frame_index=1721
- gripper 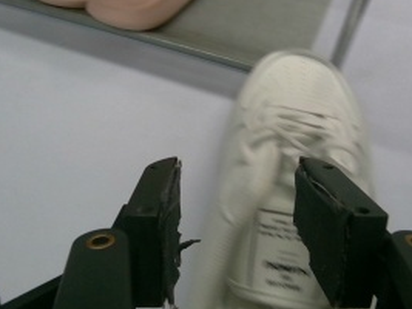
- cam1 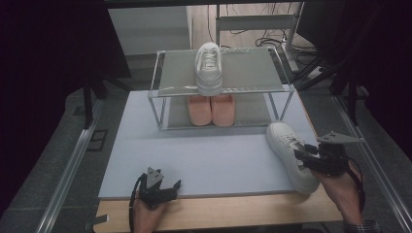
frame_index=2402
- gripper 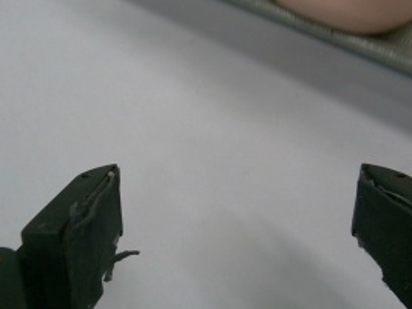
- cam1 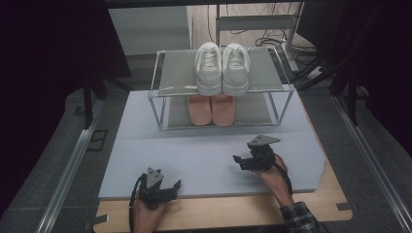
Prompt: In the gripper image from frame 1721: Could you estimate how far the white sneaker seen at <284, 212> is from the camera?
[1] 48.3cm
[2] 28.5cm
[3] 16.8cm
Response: [3]

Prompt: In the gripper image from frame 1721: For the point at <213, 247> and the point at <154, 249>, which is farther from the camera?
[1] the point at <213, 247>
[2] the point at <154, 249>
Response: [1]

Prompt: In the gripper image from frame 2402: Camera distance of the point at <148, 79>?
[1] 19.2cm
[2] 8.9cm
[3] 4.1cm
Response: [1]

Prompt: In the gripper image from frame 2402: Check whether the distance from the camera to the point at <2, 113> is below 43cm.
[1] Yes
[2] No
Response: [1]

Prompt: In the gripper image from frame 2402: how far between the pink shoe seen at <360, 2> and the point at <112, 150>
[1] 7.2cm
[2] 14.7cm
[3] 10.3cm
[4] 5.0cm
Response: [2]

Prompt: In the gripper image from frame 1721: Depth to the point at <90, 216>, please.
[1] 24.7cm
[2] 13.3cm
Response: [1]

